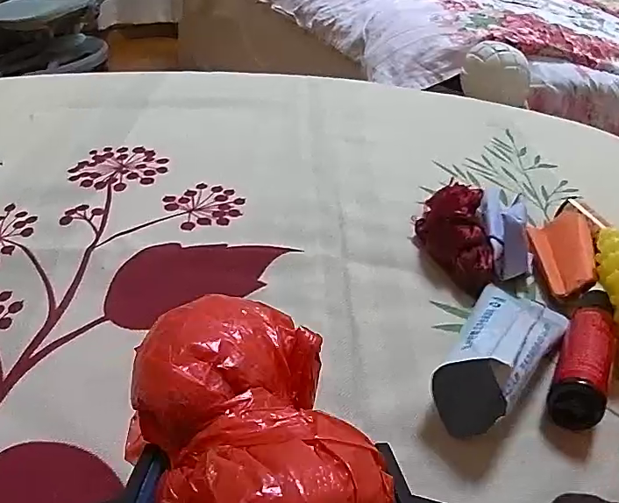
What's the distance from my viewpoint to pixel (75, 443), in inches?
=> Around 5.9 inches.
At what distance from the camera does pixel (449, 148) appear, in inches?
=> Around 14.0 inches.
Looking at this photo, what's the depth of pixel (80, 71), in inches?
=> Around 81.8 inches.
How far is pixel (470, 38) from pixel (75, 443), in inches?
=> Around 28.1 inches.
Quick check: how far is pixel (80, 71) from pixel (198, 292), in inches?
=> Around 87.6 inches.
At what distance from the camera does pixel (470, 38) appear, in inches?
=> Around 27.3 inches.
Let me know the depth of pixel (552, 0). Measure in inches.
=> Around 54.5 inches.
